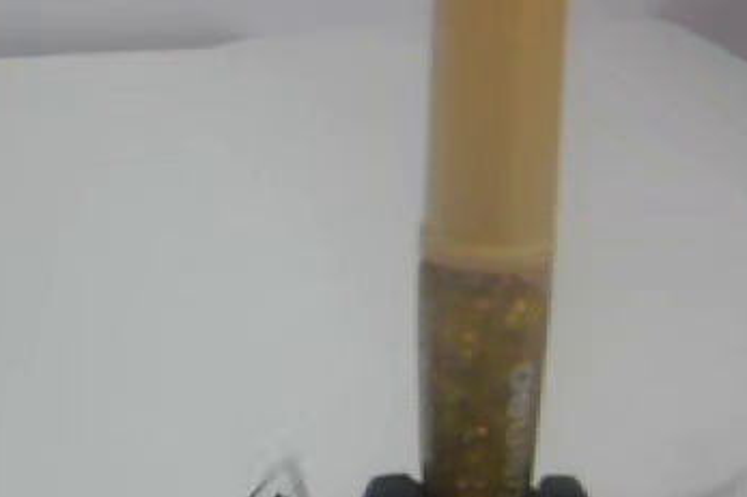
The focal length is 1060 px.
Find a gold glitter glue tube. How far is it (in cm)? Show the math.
Position in the image: (491, 349)
Opposite edges: (421, 371), (544, 377)
Apparent size = √((544 - 421)² + (377 - 371)²) = 123 px
True size ≈ 1.3 cm
Distance from the camera = focal length × true size / apparent size = 1060 × 1.3 / 123 = 11.2 cm
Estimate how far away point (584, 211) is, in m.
0.626
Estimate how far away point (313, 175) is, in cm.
63.1
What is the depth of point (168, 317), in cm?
49.2
